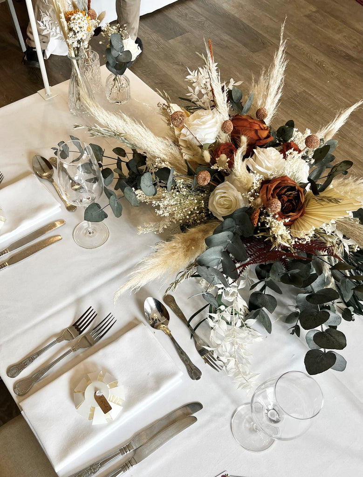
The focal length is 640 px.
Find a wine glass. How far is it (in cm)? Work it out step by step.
Position in the image: (81, 189)
Endpoints: (72, 141), (94, 248)
Span in the image = sqrt((94 - 72)**2 + (248 - 141)**2) = 109 px
Actual span ~ 17.5 cm
Distance = focal length * actual span / span in the image = 640 * 17.5 / 109 = 102.8 cm
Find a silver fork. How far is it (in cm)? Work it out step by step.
Position in the image: (78, 345)
Endpoints: (15, 392), (115, 318)
Span in the image = sqrt((115 - 15)**2 + (392 - 318)**2) = 124 px
Actual span ~ 19.4 cm
Distance = focal length * actual span / span in the image = 640 * 19.4 / 124 = 100.1 cm
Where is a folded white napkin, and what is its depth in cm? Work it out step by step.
Position in the image: (129, 374)
Endpoints: (38, 438), (164, 350)
Span in the image = sqrt((164 - 38)**2 + (438 - 350)**2) = 154 px
Actual span ~ 22.7 cm
Distance = focal length * actual span / span in the image = 640 * 22.7 / 154 = 94.3 cm
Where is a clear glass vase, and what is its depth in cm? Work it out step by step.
Position in the image: (77, 87)
Endpoints: (78, 115), (79, 52)
Span in the image = sqrt((79 - 78)**2 + (115 - 52)**2) = 63 px
Actual span ~ 12.8 cm
Distance = focal length * actual span / span in the image = 640 * 12.8 / 63 = 130.0 cm
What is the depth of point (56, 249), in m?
1.106
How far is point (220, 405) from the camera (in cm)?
95.6
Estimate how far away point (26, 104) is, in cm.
135.3
